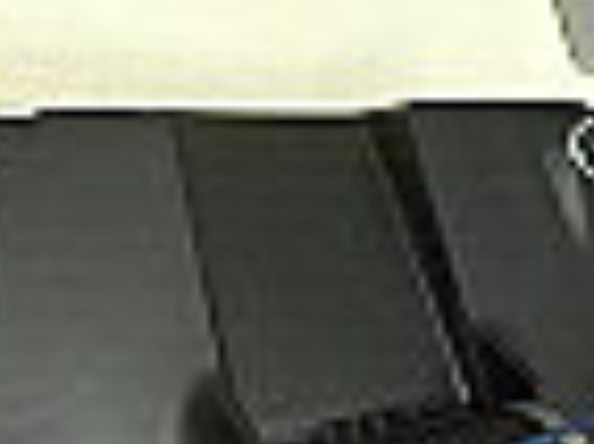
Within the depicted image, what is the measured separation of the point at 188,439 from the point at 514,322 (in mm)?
260

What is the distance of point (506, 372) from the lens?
541mm

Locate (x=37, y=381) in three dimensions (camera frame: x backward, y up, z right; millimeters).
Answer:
(-430, -90, -146)

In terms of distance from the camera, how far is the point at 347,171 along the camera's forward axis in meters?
0.60

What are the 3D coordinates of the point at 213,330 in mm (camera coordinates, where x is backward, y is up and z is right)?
(-473, -68, -52)

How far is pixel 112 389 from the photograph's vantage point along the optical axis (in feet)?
1.44

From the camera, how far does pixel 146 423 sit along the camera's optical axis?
438 millimetres

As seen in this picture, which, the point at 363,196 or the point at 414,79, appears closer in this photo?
the point at 363,196

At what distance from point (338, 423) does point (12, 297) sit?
0.22 meters

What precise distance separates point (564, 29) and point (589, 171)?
511 mm

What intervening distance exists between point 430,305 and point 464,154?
124mm

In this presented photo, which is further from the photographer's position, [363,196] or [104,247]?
[363,196]

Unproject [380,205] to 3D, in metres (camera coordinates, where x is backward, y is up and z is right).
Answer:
(-0.598, 0.013, 0.066)

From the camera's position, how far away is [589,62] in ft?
3.42

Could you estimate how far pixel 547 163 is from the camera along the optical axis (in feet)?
2.07

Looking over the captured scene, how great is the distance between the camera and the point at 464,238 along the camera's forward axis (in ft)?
1.87

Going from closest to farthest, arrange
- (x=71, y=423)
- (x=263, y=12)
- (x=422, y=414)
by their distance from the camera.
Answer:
(x=71, y=423) < (x=422, y=414) < (x=263, y=12)

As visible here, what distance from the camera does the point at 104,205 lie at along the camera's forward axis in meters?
0.48

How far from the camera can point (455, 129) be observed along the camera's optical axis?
0.61 m

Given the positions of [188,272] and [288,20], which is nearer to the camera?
[188,272]

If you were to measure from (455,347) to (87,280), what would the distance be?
26.6 centimetres

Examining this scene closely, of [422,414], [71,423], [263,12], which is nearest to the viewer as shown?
[71,423]

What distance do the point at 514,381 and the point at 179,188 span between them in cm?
27.2
